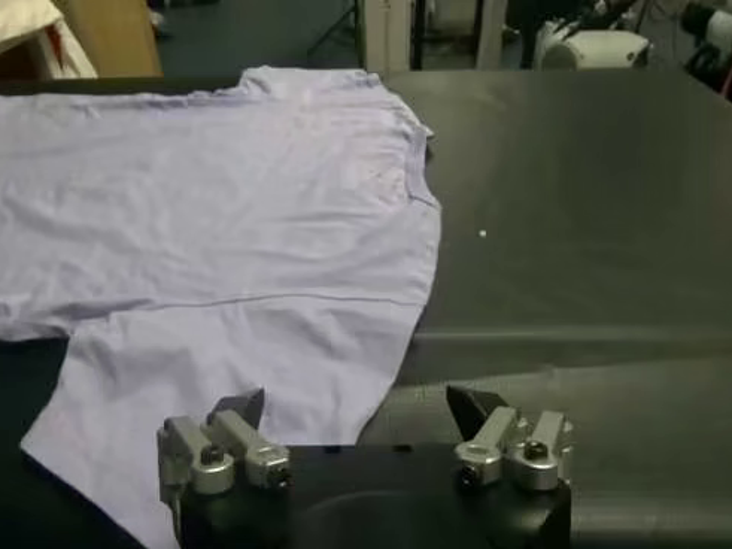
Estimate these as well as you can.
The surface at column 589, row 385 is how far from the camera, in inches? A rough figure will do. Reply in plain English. The camera is separated from the surface at column 589, row 385 by 11 in.
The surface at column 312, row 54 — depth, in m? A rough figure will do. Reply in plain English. The distance from the camera to the surface at column 312, row 54 is 3.31 m.
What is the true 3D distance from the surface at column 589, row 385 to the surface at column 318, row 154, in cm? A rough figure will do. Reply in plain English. The distance separating the surface at column 589, row 385 and the surface at column 318, row 154 is roughly 31 cm.
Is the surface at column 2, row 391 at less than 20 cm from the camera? Nope.
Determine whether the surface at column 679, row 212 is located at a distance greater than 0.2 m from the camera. Yep.
